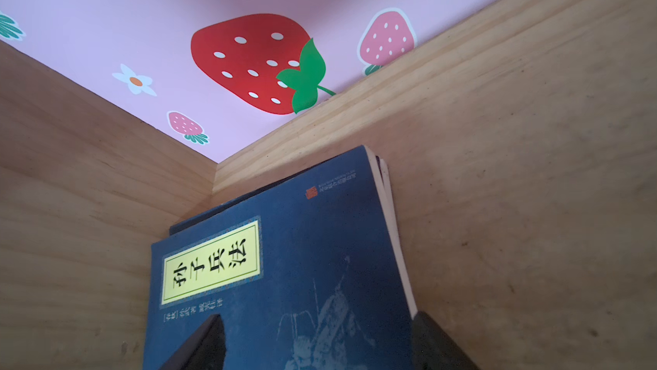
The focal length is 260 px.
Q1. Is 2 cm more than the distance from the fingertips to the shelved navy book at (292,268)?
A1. no

